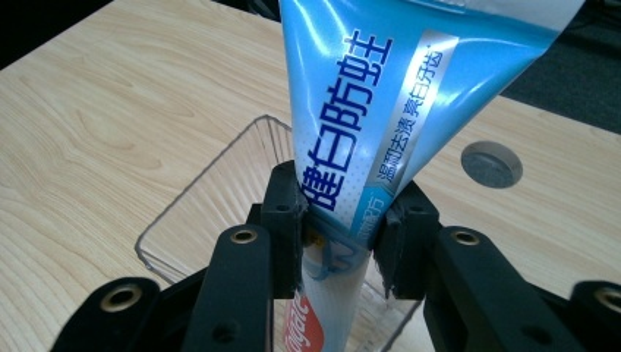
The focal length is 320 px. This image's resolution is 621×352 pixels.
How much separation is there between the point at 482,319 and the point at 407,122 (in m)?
0.043

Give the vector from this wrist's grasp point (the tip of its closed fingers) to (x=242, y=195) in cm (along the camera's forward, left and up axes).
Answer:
(16.0, 6.7, -1.1)

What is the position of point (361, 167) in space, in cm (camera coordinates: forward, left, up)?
(7.9, -1.3, 0.2)

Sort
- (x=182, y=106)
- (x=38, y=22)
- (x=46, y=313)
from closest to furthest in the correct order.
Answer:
(x=46, y=313) → (x=182, y=106) → (x=38, y=22)

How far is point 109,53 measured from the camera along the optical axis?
39.7 centimetres

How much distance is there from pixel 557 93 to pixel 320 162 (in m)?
1.420

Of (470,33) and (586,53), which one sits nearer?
(470,33)

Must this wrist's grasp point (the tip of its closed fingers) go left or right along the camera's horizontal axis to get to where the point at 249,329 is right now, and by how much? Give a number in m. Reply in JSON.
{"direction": "left", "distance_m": 0.018}

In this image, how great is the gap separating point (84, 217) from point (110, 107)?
13.3 centimetres

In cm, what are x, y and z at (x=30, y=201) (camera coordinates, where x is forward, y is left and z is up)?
(28.7, 25.4, -2.4)

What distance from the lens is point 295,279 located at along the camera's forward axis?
8.1cm

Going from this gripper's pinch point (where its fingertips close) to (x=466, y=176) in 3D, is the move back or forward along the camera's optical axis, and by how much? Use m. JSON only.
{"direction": "forward", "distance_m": 0.154}

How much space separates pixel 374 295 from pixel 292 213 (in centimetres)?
16.8

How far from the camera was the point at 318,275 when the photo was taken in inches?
3.54

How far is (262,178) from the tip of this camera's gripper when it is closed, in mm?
176

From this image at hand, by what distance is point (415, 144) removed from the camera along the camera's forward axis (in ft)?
0.247

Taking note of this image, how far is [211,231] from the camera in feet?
0.846

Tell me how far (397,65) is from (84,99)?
0.398 m

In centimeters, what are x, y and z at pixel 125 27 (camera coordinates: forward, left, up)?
(42.7, 24.9, 20.1)

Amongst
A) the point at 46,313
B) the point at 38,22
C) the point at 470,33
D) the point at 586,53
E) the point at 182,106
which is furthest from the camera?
the point at 586,53

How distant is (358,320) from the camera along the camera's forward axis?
8.32 inches

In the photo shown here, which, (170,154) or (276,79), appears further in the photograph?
(276,79)

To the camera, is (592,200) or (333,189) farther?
(592,200)

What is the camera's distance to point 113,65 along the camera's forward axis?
383 mm

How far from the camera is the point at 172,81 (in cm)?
35.9

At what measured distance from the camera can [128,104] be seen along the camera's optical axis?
344mm

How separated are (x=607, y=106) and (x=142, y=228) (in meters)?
1.464
